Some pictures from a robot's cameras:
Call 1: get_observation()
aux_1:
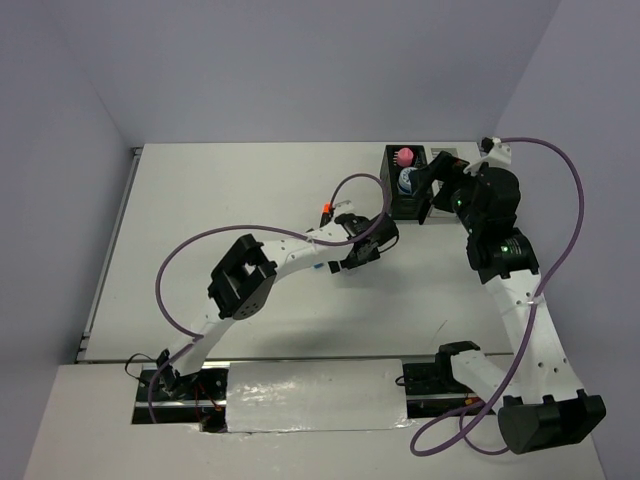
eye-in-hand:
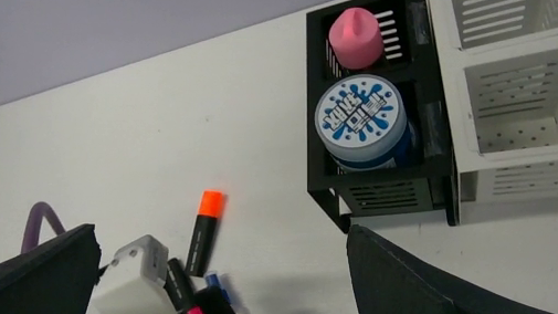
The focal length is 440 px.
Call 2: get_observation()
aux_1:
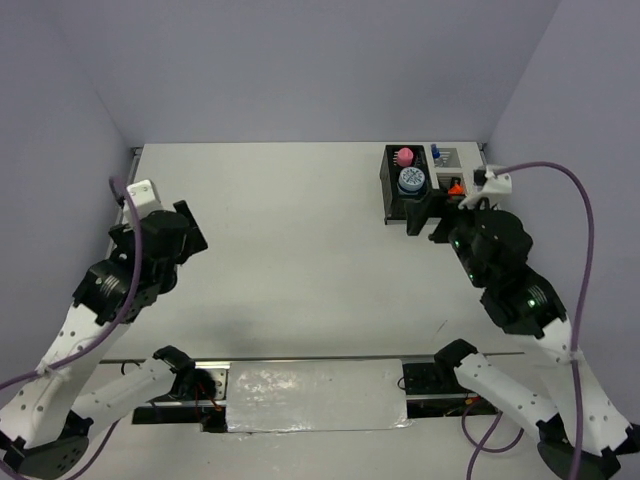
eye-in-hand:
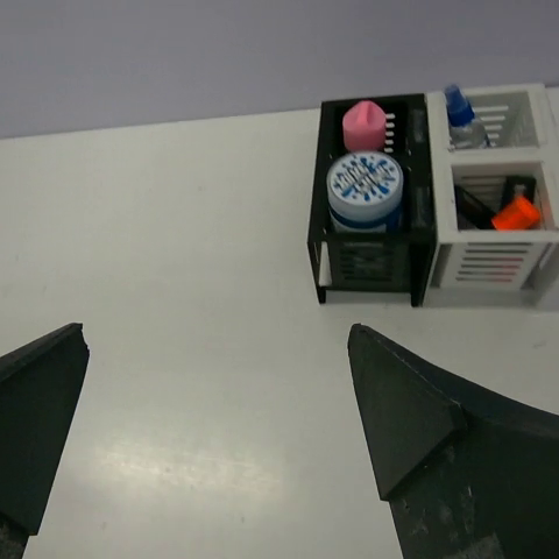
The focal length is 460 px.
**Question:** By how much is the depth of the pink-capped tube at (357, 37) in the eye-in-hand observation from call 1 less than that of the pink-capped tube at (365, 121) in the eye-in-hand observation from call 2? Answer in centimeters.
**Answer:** 8.3 centimeters.

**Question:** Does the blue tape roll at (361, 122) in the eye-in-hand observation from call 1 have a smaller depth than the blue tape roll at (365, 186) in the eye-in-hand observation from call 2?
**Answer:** Yep.

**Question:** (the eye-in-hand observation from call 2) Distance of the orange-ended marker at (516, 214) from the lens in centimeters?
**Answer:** 40.2 centimeters.

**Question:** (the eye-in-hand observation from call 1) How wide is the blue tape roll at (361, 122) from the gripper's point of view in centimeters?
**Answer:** 6.1 centimeters.

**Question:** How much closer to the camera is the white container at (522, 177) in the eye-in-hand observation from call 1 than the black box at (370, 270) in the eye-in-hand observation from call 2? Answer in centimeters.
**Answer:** 14.9 centimeters.

